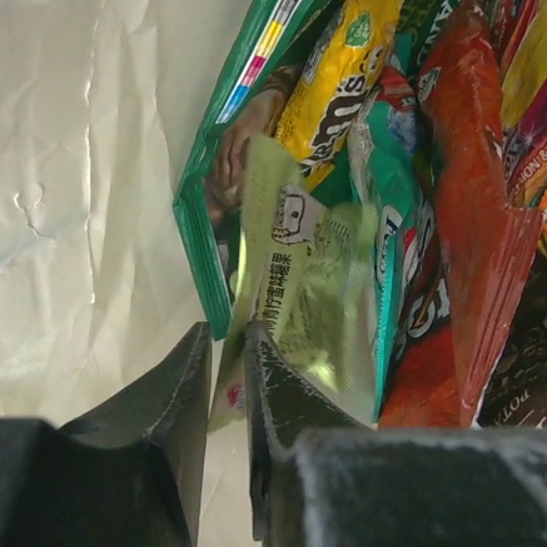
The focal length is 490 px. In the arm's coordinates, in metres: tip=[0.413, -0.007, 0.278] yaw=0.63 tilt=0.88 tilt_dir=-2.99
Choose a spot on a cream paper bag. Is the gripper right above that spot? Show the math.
Cream paper bag: at (61, 78)
Spot straight below the gripper: (372, 254)
Error right in the picture ≈ -0.027 m
Error up in the picture ≈ 0.074 m
Picture right, in the arm's axes = (cos(yaw), sin(yaw)) = (cos(0.63), sin(0.63)) = (0.808, 0.589)
Picture up, in the arm's axes = (-sin(yaw), cos(yaw)) = (-0.589, 0.808)
Move = error right · picture right + error up · picture up = -0.027 · (0.808, 0.589) + 0.074 · (-0.589, 0.808) = (-0.065, 0.044) m
Target = tip + move = (0.413, -0.007) + (-0.065, 0.044) = (0.348, 0.037) m
Length of the move = √((-0.065)² + 0.044²) = 0.078 m
Lined up (within 0.02 m)? 0.078 ≥ 0.02, so no
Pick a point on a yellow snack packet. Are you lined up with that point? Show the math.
Yellow snack packet: at (344, 64)
Spot straight below the gripper: (372, 254)
Error right in the picture ≈ -0.052 m
Error up in the picture ≈ 0.065 m
Picture right, in the arm's axes = (cos(yaw), sin(yaw)) = (cos(0.63), sin(0.63)) = (0.808, 0.589)
Picture up, in the arm's axes = (-sin(yaw), cos(yaw)) = (-0.589, 0.808)
Move = error right · picture right + error up · picture up = -0.052 · (0.808, 0.589) + 0.065 · (-0.589, 0.808) = (-0.080, 0.022) m
Target = tip + move = (0.413, -0.007) + (-0.080, 0.022) = (0.333, 0.015) m
Length of the move = √((-0.080)² + 0.022²) = 0.083 m
Lined up (within 0.02 m)? 0.083 ≥ 0.02, so no
